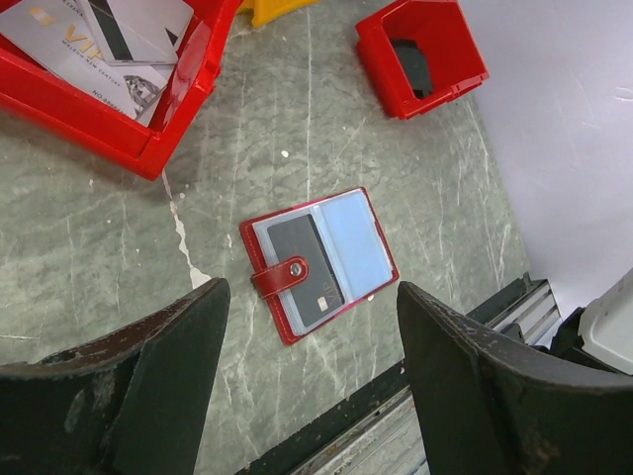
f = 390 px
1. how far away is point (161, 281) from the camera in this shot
It's 25.6 centimetres away.
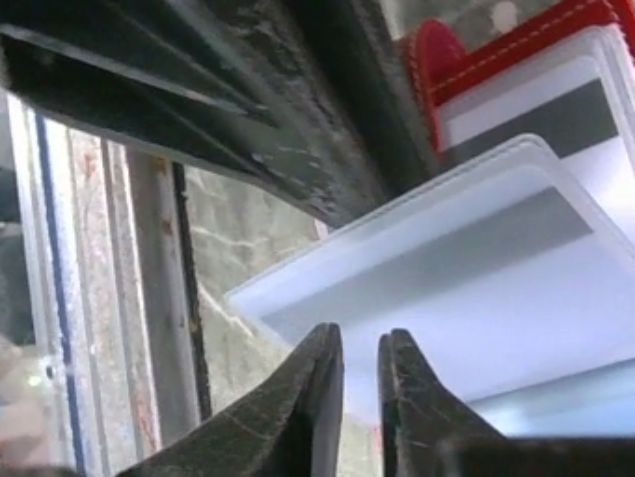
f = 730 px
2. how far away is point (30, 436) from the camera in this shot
It's 37.0 centimetres away.
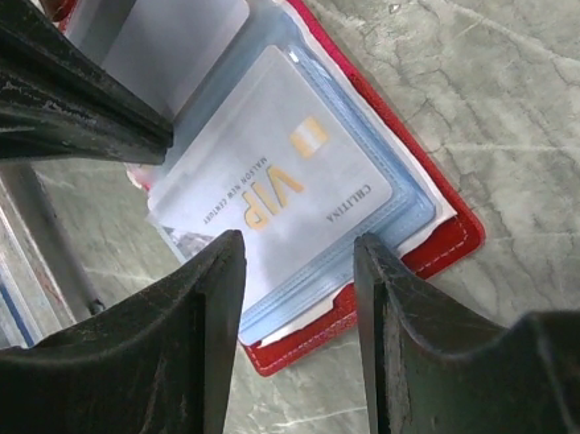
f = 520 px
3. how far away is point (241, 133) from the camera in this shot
It's 16.0 centimetres away.
